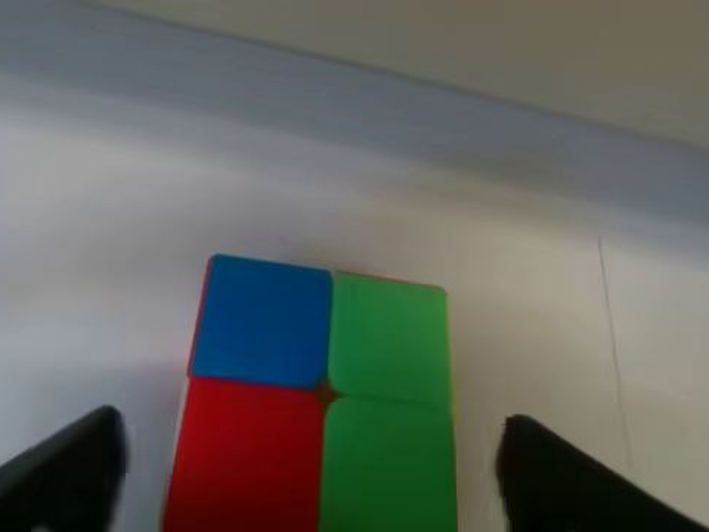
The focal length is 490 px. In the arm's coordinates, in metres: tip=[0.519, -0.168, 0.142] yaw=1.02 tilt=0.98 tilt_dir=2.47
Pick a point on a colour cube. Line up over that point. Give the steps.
Colour cube: pixel (322, 399)
Spot straight below the gripper: (313, 419)
Error right in the image ≈ -0.001 m
Error up in the image ≈ 0.001 m
Image right, in the arm's axes = (cos(yaw), sin(yaw)) = (cos(1.02), sin(1.02)) = (0.523, 0.852)
Image up, in the arm's axes = (-sin(yaw), cos(yaw)) = (-0.852, 0.523)
Move = error right * image right + error up * image up = -0.001 * (0.523, 0.852) + 0.001 * (-0.852, 0.523) = (-0.001, 0.000) m
Goal = tip + move = (0.519, -0.168) + (-0.001, 0.000) = (0.518, -0.168) m
Distance to move = sqrt((-0.001)^2 + 0.000^2) = 0.001 m
Lined up before moving (within 0.02 m)? 0.001 < 0.02, so yes
